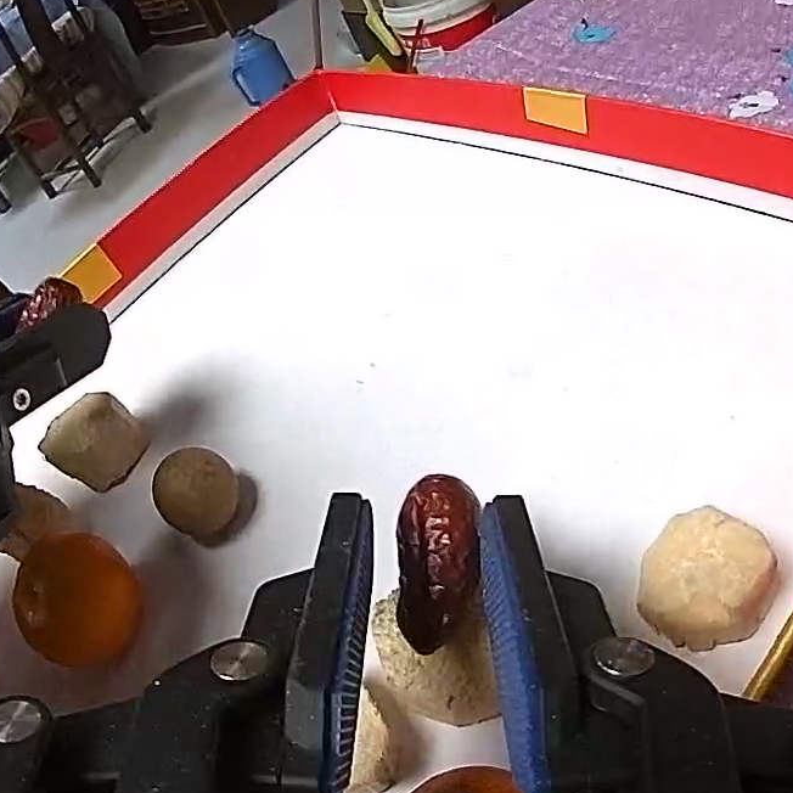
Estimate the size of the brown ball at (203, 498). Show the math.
True span ≈ 2.3 cm
Endpoints: (163, 458), (230, 525)
Span in the image = √((230 − 163)² + (525 − 458)²) = 95 px
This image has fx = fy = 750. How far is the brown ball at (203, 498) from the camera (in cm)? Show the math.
Distance from the camera = focal length × true span ÷ span in the image = 750 × 2.3 ÷ 95 = 18.2 cm
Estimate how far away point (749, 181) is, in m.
0.199
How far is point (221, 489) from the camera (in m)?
0.176
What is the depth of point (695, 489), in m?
0.148
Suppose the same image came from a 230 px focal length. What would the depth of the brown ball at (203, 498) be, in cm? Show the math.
Distance from the camera = focal length × true span ÷ span in the image = 230 × 2.3 ÷ 95 = 5.6 cm
